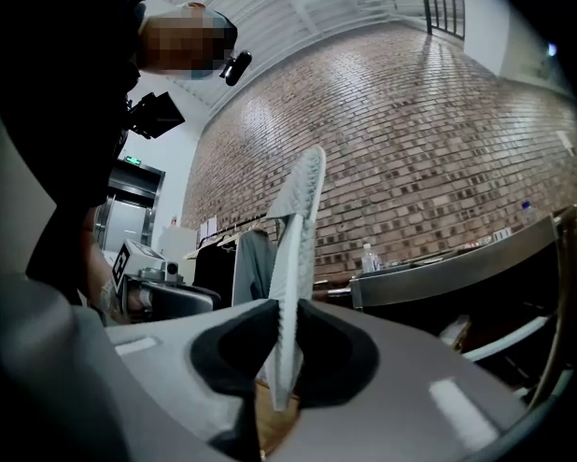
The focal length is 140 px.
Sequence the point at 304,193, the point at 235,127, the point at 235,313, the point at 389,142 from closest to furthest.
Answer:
the point at 235,313
the point at 304,193
the point at 389,142
the point at 235,127

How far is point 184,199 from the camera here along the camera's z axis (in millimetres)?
2589

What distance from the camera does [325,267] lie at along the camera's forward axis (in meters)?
0.861

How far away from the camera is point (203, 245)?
133.4 cm

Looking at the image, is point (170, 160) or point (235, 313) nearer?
point (235, 313)

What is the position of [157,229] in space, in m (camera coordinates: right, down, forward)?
(-2.441, -0.040, 2.069)

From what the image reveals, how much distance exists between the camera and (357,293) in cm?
34.5

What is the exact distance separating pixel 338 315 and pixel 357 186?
36.88 inches

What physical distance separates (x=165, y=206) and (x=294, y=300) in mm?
3288

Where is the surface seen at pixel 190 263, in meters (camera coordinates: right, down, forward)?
(-1.373, 0.458, 1.730)

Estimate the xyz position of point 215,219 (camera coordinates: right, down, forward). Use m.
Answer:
(-0.928, -0.143, 1.667)

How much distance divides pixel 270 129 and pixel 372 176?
130.5 centimetres

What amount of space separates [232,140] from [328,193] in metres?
1.910

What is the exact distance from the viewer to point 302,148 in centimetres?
113.0

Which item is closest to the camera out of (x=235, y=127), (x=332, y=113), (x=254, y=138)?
(x=332, y=113)

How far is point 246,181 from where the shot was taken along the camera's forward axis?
1451 millimetres

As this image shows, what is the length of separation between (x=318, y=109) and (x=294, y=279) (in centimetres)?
162.6

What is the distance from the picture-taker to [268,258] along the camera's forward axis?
0.896 metres

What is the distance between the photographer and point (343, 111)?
3.210 ft

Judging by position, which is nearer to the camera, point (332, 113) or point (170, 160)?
point (332, 113)

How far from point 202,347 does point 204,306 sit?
105mm

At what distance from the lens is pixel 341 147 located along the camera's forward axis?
94.1 cm

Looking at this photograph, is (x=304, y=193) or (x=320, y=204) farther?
(x=320, y=204)
